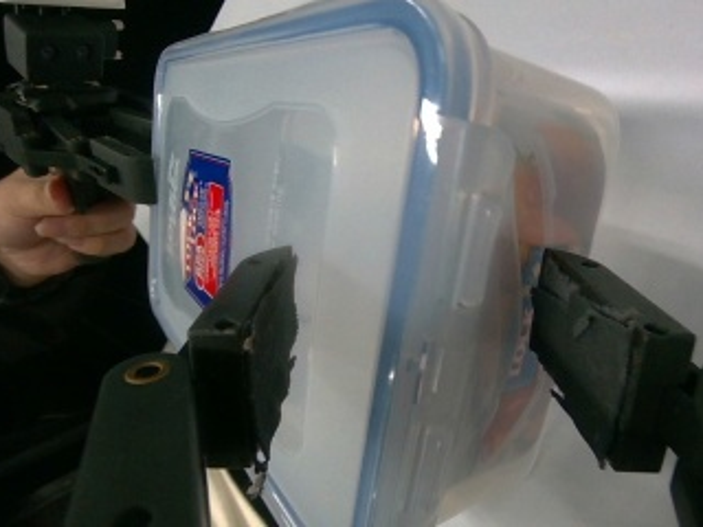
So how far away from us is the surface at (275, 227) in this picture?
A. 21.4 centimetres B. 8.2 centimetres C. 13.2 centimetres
C.
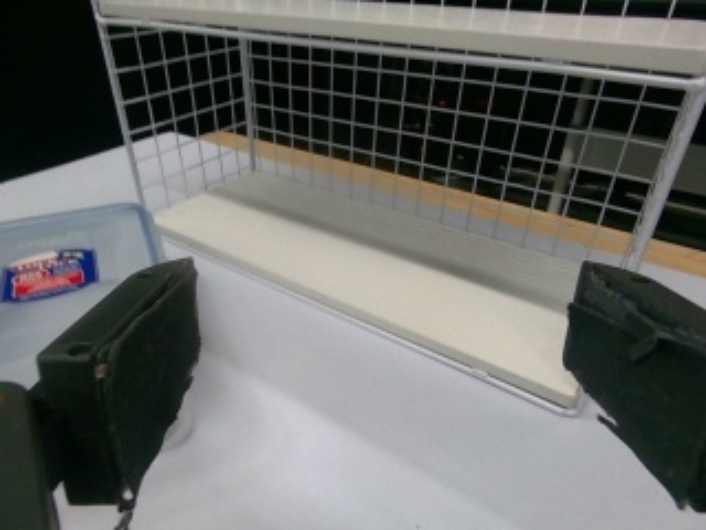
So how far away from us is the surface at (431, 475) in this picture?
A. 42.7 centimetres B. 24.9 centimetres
B.
